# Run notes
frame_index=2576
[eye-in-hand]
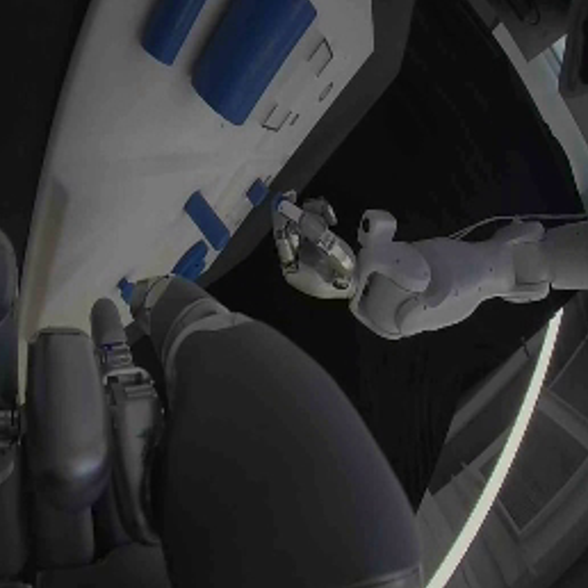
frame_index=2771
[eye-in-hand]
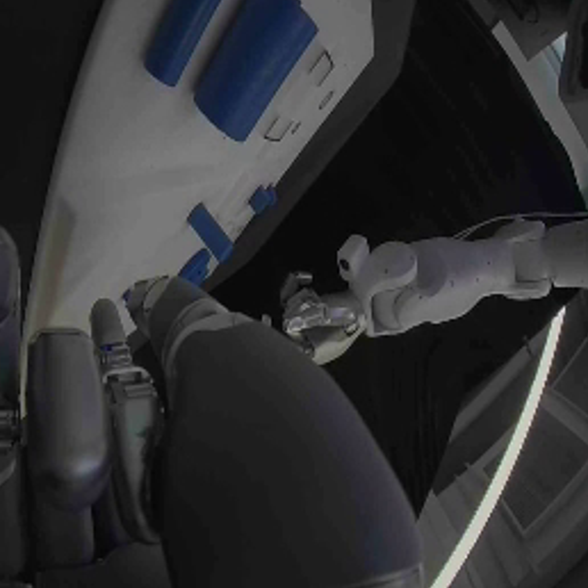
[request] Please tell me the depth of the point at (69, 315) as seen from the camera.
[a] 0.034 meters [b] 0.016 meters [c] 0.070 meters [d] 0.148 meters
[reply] d
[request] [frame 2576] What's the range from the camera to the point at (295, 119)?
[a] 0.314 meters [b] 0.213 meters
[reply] a
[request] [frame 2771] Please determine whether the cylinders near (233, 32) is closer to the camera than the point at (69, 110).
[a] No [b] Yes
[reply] a
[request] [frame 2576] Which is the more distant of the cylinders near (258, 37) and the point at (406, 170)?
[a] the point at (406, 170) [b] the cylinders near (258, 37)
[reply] a
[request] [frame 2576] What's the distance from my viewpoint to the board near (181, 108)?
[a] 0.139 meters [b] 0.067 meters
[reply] a
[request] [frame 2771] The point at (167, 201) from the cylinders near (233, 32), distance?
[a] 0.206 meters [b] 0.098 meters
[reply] b
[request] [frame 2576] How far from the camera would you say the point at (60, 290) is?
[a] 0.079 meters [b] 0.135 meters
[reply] b
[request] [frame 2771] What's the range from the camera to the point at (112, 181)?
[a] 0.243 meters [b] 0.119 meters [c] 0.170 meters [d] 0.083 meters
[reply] b
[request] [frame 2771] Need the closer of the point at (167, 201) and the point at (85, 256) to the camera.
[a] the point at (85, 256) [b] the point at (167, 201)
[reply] a
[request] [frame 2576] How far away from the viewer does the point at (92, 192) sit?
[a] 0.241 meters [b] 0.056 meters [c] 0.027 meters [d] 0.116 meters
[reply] d
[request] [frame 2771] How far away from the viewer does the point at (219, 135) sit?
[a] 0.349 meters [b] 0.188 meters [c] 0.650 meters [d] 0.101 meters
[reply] b
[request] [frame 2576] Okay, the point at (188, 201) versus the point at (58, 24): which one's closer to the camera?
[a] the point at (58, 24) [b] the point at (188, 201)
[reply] a
